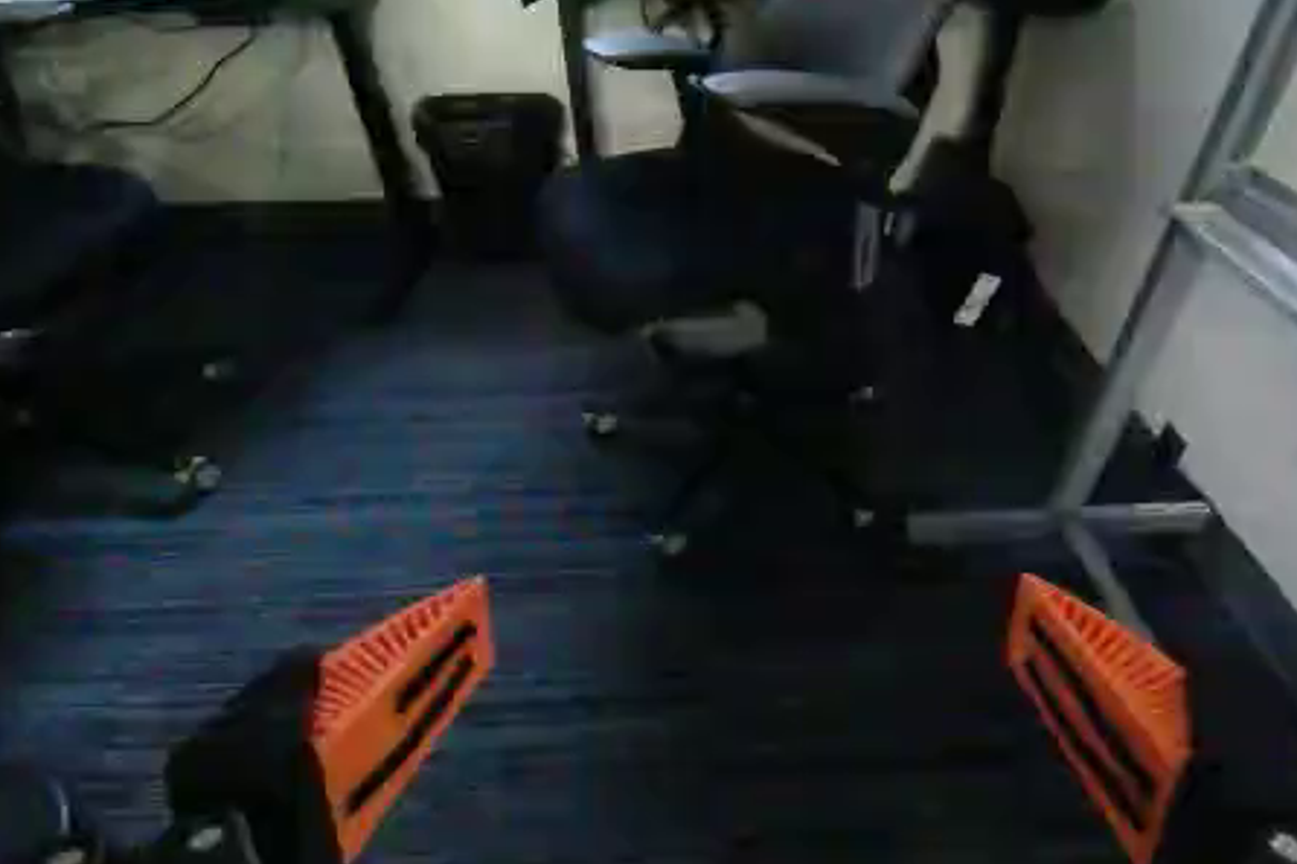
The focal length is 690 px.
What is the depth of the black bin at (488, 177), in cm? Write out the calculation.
Actual span: about 43.6 cm
Endpoints: (488, 94), (488, 257)
Apparent span = 257 - 94 = 163 px
Distance from the camera = focal length * actual span / apparent span = 690 * 43.6 / 163 = 184.6 cm
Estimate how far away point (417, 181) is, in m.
2.109
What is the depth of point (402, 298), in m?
1.887
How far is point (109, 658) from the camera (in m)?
1.079
